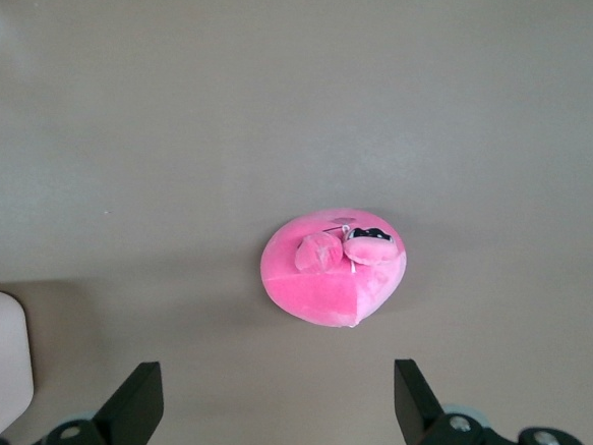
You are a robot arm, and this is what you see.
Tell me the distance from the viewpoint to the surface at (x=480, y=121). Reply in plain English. 22.1 inches from the camera.
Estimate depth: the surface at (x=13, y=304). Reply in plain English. 22.6 inches, roughly.
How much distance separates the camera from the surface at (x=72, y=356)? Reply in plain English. I'd say 23.6 inches.
